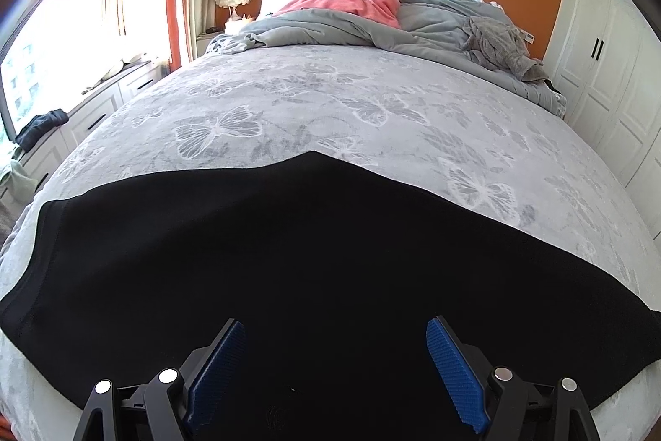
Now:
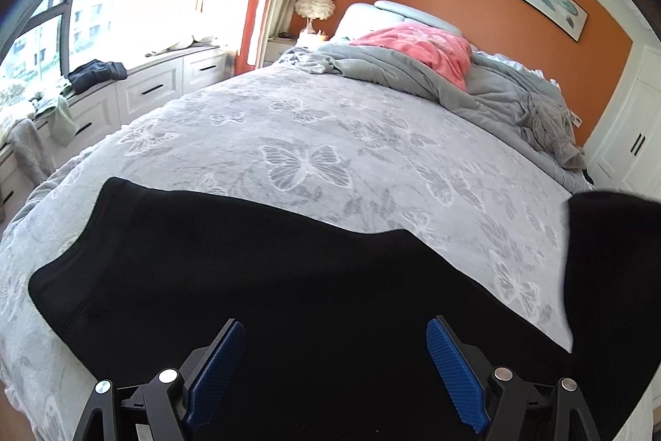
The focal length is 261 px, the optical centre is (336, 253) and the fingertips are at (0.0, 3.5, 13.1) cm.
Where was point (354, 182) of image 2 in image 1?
[265, 128]
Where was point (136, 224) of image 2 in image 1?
[62, 231]
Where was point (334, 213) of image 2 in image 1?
[240, 162]
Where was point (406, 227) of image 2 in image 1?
[320, 151]
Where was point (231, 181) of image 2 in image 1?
[145, 167]
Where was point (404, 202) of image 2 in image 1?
[323, 132]
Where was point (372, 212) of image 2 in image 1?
[283, 149]
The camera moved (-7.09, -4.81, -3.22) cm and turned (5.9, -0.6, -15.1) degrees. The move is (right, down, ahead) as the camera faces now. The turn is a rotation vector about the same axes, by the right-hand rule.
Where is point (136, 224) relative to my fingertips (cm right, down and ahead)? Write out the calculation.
Same point in image 1: (62, 231)
Lens distortion: too large to triangulate
Depth by eye ≈ 17.9 cm
Right of the camera ≈ -17.7 cm
Down from the camera ≈ -2.5 cm
Offset = (right, down, depth) - fingertips = (-17.7, -2.5, 17.9) - (0.0, 3.5, 13.1) = (-17.7, -6.0, 4.8) cm
Would the fingertips close on that exact spot? no
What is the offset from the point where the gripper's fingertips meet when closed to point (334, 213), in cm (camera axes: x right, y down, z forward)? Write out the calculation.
Same point in image 1: (240, 162)
Lens distortion: too large to triangulate
Depth by eye ≈ 29.3 cm
Right of the camera = (x - centre x) * depth / focal length = (334 - 336) * 29.3 / 261 = -0.2 cm
Down from the camera = (y - centre y) * depth / focal length = (213 - 253) * 29.3 / 261 = -4.5 cm
Offset = (right, down, depth) - fingertips = (-0.2, -4.5, 29.3) - (0.0, 3.5, 13.1) = (-0.2, -8.0, 16.2) cm
Would the fingertips close on that exact spot? no
